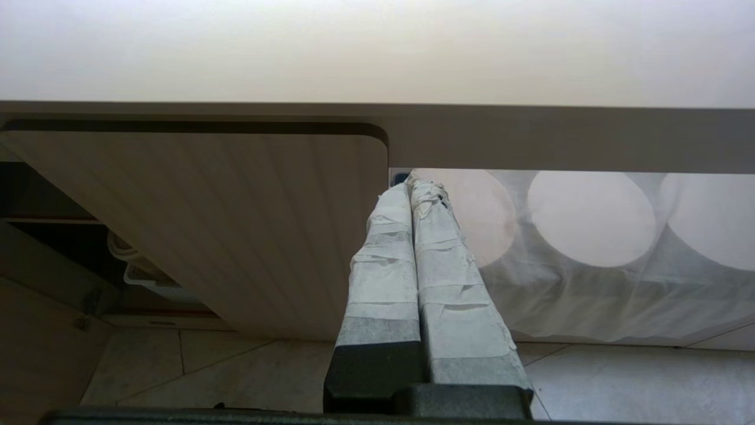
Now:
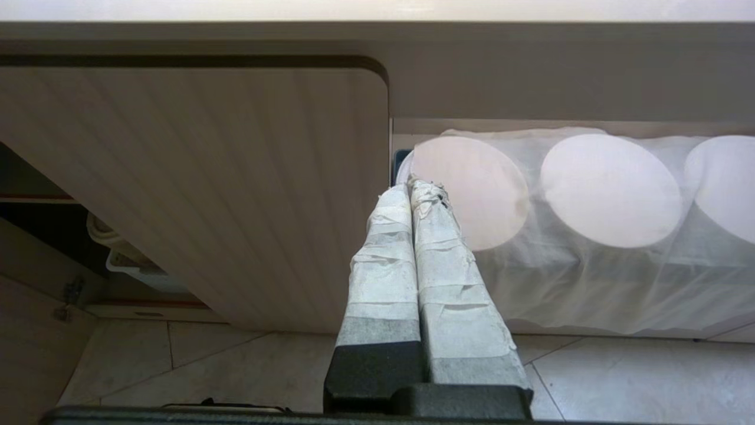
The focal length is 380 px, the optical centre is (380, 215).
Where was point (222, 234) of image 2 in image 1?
[238, 258]
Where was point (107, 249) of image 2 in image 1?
[125, 263]
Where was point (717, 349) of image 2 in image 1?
[696, 355]
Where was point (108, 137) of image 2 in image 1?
[147, 184]
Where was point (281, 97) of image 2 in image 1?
[298, 157]
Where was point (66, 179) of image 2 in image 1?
[105, 214]
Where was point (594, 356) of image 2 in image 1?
[581, 362]
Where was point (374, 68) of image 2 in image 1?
[376, 134]
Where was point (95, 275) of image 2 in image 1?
[113, 287]
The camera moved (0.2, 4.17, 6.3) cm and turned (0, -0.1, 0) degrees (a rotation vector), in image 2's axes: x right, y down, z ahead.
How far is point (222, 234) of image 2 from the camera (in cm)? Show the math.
In image 1: (238, 258)
Lens distortion: small
With the camera's turn undone = (238, 258) rotated by (0, 0.1, 0) degrees = (239, 258)
Disparity in y = 258 - 234 = 24 px
Pixels from centre = 258 - 215 = 43 px
Depth = (focal length · move down - pixels from centre · move ahead) / disparity = (380 · 4.17 - 43 · 6.3) / 24 = (1584.6 - 270.9) / 24 = 1313.7 / 24 = 54.7 cm
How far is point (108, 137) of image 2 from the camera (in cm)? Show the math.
In image 1: (147, 184)
Lens distortion: small
With the camera's turn undone = (147, 184) rotated by (0, 0.1, 0) degrees = (148, 184)
Disparity in y = 184 - 137 = 47 px
Pixels from centre = 184 - 215 = -31 px
Depth = (focal length · move down - pixels from centre · move ahead) / disparity = (380 · 4.17 - (-31) · 6.3) / 47 = (1584.6 - (-195.3)) / 47 = 1779.9 / 47 = 37.9 cm
